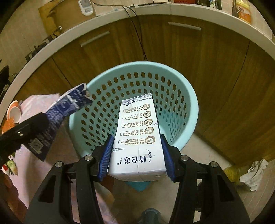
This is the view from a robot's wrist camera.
Depth estimate for the spot at pixel (126, 155), please. In m, please. Roughly is fine. 0.10 meters
dist the blue basket near (187, 96) to the spot at pixel (55, 65)? In m, please. Roughly is fine. 0.47 meters
Say which is nearer to the lens: the blue basket near (187, 96) or the spot at pixel (134, 150). The spot at pixel (134, 150)
For the log: distance between the spot at pixel (69, 155) and the spot at pixel (126, 155)? In m, please. Roughly is fine. 0.10 meters
Looking at this photo, what's the depth of the spot at pixel (164, 111)? In m, please. Roughly is fine. 0.34 meters
Figure out the depth difference between the spot at pixel (129, 67) and the closer spot at pixel (69, 155)
In m, please. Roughly is fine. 0.14 meters
